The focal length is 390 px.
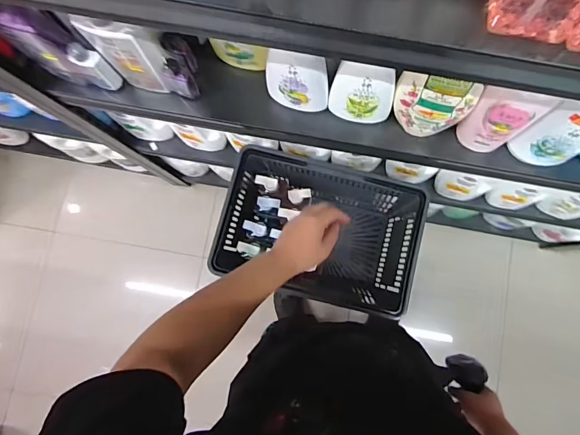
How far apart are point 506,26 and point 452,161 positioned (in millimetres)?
427

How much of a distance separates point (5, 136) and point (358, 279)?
1374 millimetres

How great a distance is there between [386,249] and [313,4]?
80.9 centimetres

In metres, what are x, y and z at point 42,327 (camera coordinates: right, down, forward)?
(-0.981, 0.437, 1.656)

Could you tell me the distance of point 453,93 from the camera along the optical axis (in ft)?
1.785

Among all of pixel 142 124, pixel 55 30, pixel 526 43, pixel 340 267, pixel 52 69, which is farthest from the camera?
pixel 340 267

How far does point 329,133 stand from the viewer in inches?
30.74

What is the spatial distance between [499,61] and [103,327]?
6.114 ft

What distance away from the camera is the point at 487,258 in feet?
4.892

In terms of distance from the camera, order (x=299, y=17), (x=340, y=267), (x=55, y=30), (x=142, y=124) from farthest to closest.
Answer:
(x=340, y=267) → (x=142, y=124) → (x=55, y=30) → (x=299, y=17)

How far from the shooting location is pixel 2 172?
1.728 m

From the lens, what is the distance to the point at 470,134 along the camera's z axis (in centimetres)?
66.0

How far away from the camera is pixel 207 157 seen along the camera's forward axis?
1.108 m

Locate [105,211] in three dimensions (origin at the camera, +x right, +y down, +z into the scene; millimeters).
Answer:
(-800, -29, 1779)

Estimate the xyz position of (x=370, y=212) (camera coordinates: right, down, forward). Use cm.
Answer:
(24.5, -1.6, 114.5)

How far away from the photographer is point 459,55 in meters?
0.378

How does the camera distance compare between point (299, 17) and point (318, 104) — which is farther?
point (318, 104)

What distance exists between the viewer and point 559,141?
0.577 m

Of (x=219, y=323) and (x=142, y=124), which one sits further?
(x=142, y=124)

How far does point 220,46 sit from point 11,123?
901mm

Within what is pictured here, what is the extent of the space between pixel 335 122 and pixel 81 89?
48.6cm

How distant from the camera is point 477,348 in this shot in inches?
58.20

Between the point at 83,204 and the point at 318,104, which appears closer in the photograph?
the point at 318,104
